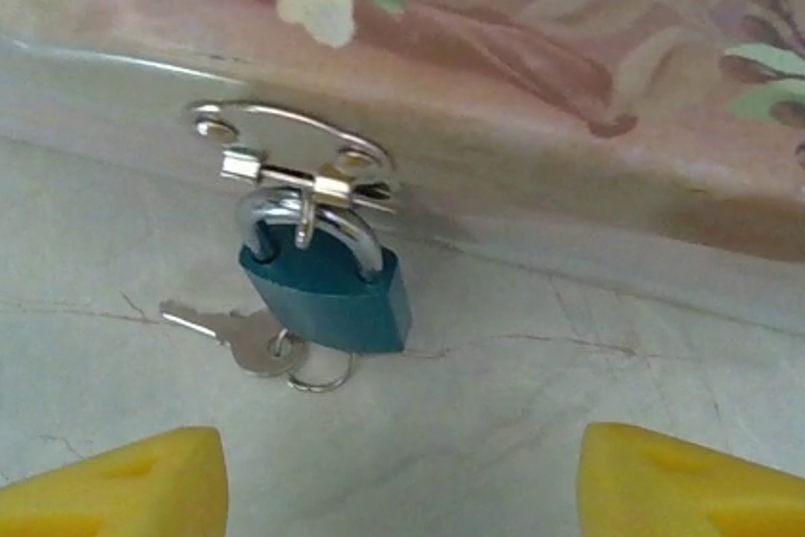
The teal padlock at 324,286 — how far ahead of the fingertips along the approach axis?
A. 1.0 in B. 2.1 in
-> A
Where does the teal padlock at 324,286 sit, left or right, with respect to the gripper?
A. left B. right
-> A
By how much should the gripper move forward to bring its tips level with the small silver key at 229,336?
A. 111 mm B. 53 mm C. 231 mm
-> B
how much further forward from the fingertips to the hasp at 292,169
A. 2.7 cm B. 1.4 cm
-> B
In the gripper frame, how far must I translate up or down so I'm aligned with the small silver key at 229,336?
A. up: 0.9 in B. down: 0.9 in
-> B
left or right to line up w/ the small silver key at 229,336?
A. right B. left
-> B
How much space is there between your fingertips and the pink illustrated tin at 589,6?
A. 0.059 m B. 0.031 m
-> A
